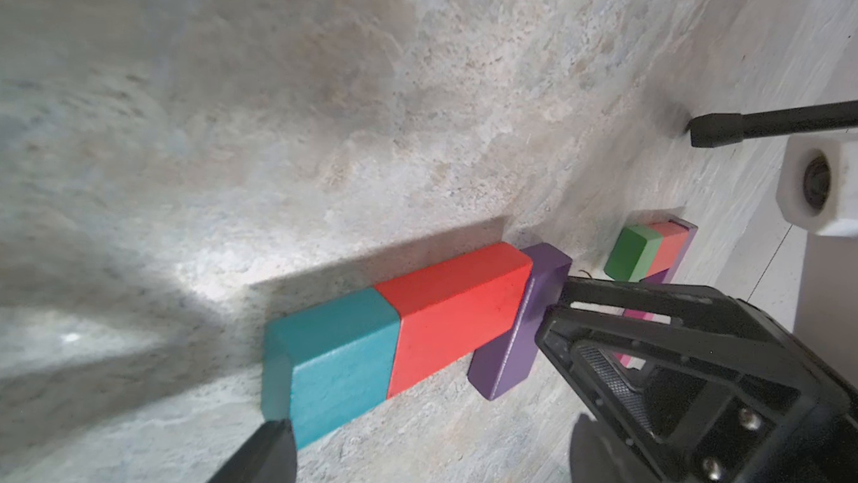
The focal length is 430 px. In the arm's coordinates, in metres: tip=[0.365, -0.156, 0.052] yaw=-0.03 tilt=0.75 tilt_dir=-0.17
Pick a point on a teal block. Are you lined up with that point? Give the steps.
Teal block: pixel (327, 364)
Where the gripper would land if lowered vertically: (374, 367)
Error right in the picture ≈ -0.011 m
Error up in the picture ≈ 0.012 m
Picture right, in the arm's axes = (cos(yaw), sin(yaw)) = (cos(-0.03), sin(-0.03)) = (1.000, -0.030)
Picture up, in the arm's axes = (-sin(yaw), cos(yaw)) = (0.030, 1.000)
Move = error right × picture right + error up × picture up = -0.011 × (1.000, -0.030) + 0.012 × (0.030, 1.000) = (-0.011, 0.012) m
New position = tip + move = (0.365, -0.156) + (-0.011, 0.012) = (0.354, -0.144) m
Length of the move = √((-0.011)² + 0.012²) = 0.016 m
Lined up (within 0.02 m)? 0.016 < 0.02, so yes
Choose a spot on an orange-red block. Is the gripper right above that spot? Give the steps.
Orange-red block: pixel (454, 301)
Where the gripper would land if lowered vertically: (374, 367)
Error right in the picture ≈ 0.028 m
Error up in the picture ≈ 0.003 m
Picture right, in the arm's axes = (cos(yaw), sin(yaw)) = (cos(-0.03), sin(-0.03)) = (1.000, -0.030)
Picture up, in the arm's axes = (-sin(yaw), cos(yaw)) = (0.030, 1.000)
Move = error right × picture right + error up × picture up = 0.028 × (1.000, -0.030) + 0.003 × (0.030, 1.000) = (0.028, 0.002) m
New position = tip + move = (0.365, -0.156) + (0.028, 0.002) = (0.393, -0.154) m
Length of the move = √(0.028² + 0.002²) = 0.028 m
Lined up (within 0.02 m)? 0.028 ≥ 0.02, so no
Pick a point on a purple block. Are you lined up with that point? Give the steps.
Purple block: pixel (501, 362)
Where the gripper would land if lowered vertically: (374, 367)
Error right in the picture ≈ 0.058 m
Error up in the picture ≈ -0.050 m
Picture right, in the arm's axes = (cos(yaw), sin(yaw)) = (cos(-0.03), sin(-0.03)) = (1.000, -0.030)
Picture up, in the arm's axes = (-sin(yaw), cos(yaw)) = (0.030, 1.000)
Move = error right × picture right + error up × picture up = 0.058 × (1.000, -0.030) + (-0.050) × (0.030, 1.000) = (0.057, -0.052) m
New position = tip + move = (0.365, -0.156) + (0.057, -0.052) = (0.422, -0.208) m
Length of the move = √(0.057² + (-0.052)²) = 0.077 m
Lined up (within 0.02 m)? 0.077 ≥ 0.02, so no
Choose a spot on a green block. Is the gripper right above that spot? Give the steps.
Green block: pixel (637, 245)
Where the gripper would land if lowered vertically: (374, 367)
Error right in the picture ≈ 0.177 m
Error up in the picture ≈ -0.059 m, ignoring height (the point only appears above the landing spot because of the viewpoint)
Picture right, in the arm's axes = (cos(yaw), sin(yaw)) = (cos(-0.03), sin(-0.03)) = (1.000, -0.030)
Picture up, in the arm's axes = (-sin(yaw), cos(yaw)) = (0.030, 1.000)
Move = error right × picture right + error up × picture up = 0.177 × (1.000, -0.030) + (-0.059) × (0.030, 1.000) = (0.175, -0.064) m
New position = tip + move = (0.365, -0.156) + (0.175, -0.064) = (0.540, -0.220) m
Length of the move = √(0.175² + (-0.064)²) = 0.186 m
Lined up (within 0.02 m)? 0.186 ≥ 0.02, so no
